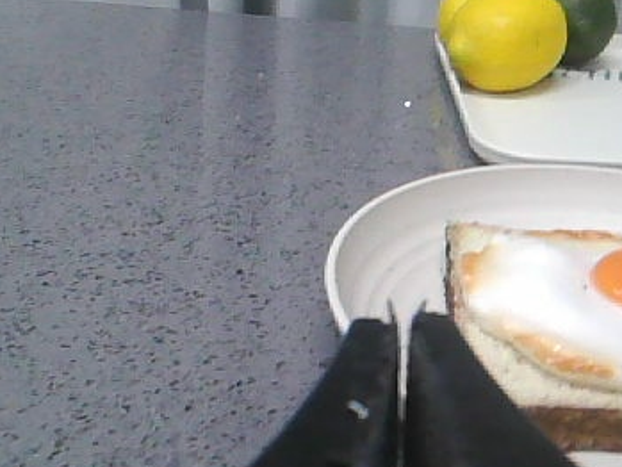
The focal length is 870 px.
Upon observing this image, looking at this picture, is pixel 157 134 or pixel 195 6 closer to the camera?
pixel 157 134

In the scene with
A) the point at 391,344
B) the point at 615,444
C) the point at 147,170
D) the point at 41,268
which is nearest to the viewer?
the point at 391,344

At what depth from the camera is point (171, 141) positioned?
0.441 meters

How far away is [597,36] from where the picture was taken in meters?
0.563

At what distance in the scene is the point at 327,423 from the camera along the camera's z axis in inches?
3.59

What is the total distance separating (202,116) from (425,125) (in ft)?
0.398

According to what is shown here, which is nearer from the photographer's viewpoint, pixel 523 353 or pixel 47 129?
pixel 523 353

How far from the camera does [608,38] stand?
1.875ft

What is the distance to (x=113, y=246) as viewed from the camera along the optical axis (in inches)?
13.41

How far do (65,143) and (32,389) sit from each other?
196 millimetres

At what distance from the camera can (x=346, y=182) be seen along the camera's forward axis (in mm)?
404

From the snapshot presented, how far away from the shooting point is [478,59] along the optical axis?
50.3 cm

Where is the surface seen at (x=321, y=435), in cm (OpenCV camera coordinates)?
(0.1, 2.0, 8.8)

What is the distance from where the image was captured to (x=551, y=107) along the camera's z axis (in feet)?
1.670

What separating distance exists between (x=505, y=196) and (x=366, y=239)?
0.246 ft

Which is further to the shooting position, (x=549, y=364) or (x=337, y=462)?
(x=549, y=364)

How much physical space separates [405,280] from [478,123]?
0.633ft

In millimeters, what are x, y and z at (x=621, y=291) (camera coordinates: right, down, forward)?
(96, 18, 266)

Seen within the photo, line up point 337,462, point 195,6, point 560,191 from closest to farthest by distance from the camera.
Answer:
point 337,462 < point 560,191 < point 195,6

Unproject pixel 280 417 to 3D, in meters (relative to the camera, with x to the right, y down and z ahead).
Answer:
(-0.008, 0.052, 0.253)

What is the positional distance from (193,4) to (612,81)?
34.4 cm

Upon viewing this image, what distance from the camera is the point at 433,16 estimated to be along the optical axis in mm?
695

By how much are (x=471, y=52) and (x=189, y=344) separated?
29.2 centimetres
